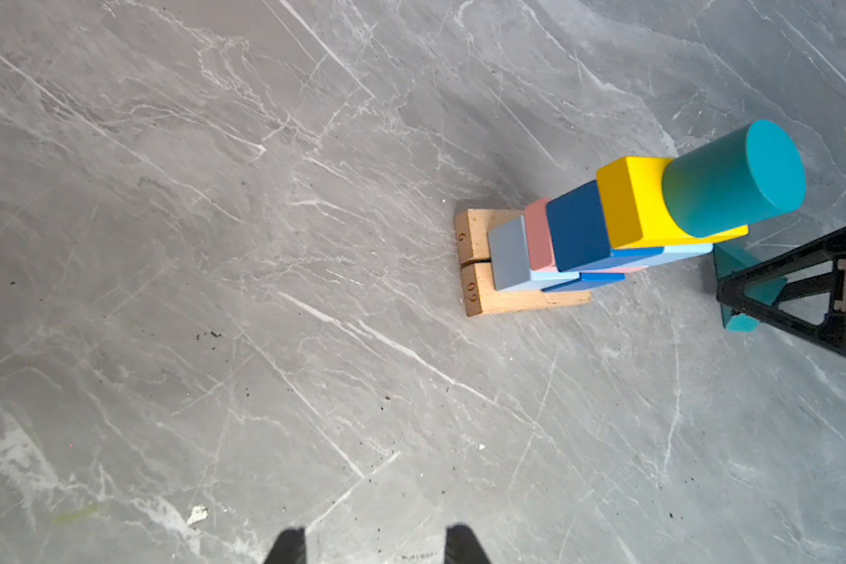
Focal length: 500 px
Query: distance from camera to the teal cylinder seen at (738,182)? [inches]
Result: 6.4 in
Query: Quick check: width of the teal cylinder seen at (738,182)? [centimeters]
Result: 2.9 cm
